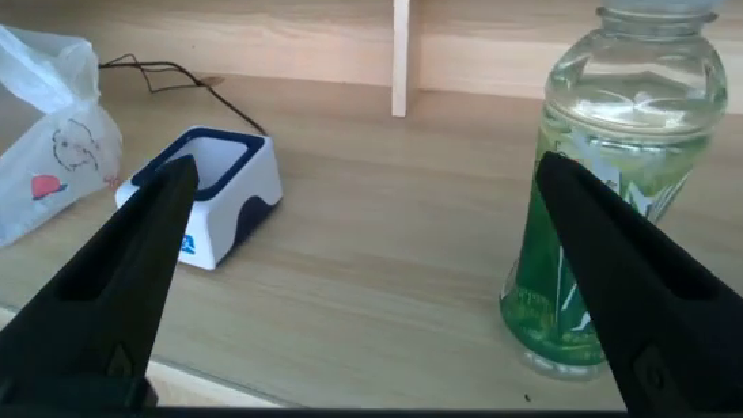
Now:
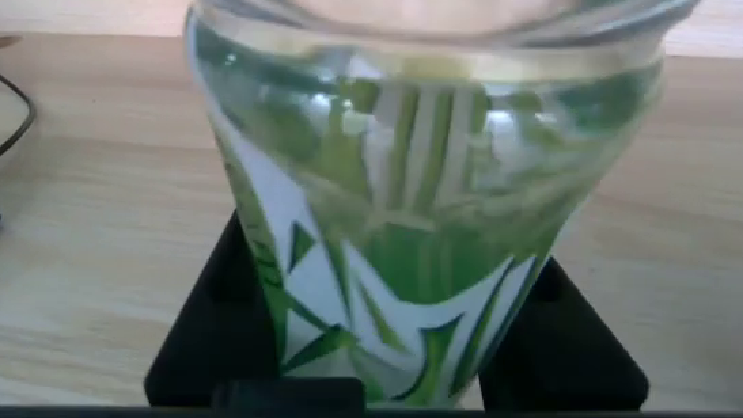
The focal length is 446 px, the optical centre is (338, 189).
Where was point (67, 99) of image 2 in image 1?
[280, 125]
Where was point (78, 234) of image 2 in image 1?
[328, 209]
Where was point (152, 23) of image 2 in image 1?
[324, 72]
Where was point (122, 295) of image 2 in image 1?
[370, 244]
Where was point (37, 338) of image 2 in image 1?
[329, 261]
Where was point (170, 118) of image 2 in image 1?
[360, 143]
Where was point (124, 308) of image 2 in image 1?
[374, 251]
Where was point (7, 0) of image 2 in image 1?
[218, 51]
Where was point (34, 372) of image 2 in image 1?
[335, 276]
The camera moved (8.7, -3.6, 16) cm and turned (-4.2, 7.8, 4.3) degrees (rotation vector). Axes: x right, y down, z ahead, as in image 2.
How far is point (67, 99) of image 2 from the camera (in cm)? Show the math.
In image 1: (280, 125)
Lens distortion: small
Without the rotation = (280, 125) rotated by (4.2, -7.8, -4.3) degrees = (209, 96)
Parallax in x = 209 - 67 = 142 px
Pixels from centre = 209 - 338 = -129 px
Depth = (focal length * move right - pixels from centre * move ahead) / parallax = (446 * 8.7 - (-129) * 16) / 142 = (3880.2 - (-2064)) / 142 = 5944.2 / 142 = 41.9 cm
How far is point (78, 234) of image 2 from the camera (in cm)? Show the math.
In image 1: (328, 209)
Lens distortion: small
Without the rotation = (328, 209) rotated by (4.2, -7.8, -4.3) degrees = (267, 179)
Parallax in x = 267 - 78 = 189 px
Pixels from centre = 267 - 338 = -71 px
Depth = (focal length * move right - pixels from centre * move ahead) / parallax = (446 * 8.7 - (-71) * 16) / 189 = (3880.2 - (-1136)) / 189 = 5016.2 / 189 = 26.5 cm
